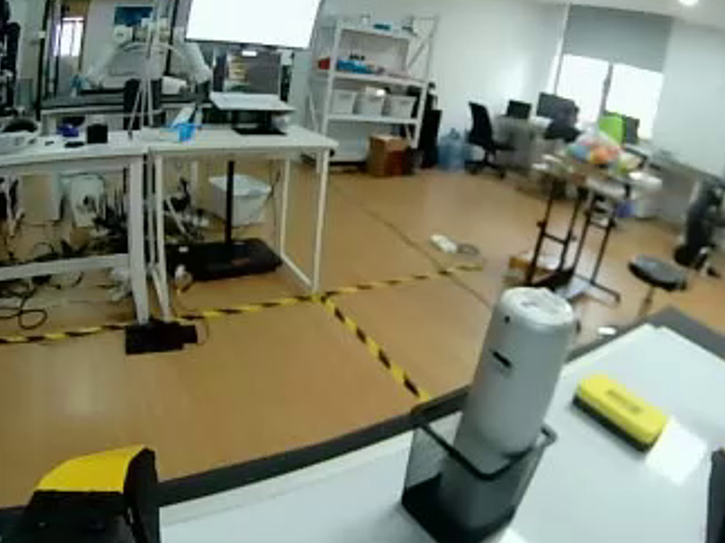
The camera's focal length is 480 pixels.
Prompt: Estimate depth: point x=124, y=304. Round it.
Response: 78 inches.

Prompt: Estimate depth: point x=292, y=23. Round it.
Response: 79 inches.

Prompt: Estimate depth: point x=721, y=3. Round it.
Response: 113 inches.

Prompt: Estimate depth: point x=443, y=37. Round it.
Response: 188 inches.

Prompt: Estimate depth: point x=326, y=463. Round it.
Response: 15 inches.

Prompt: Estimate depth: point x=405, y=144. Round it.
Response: 181 inches.

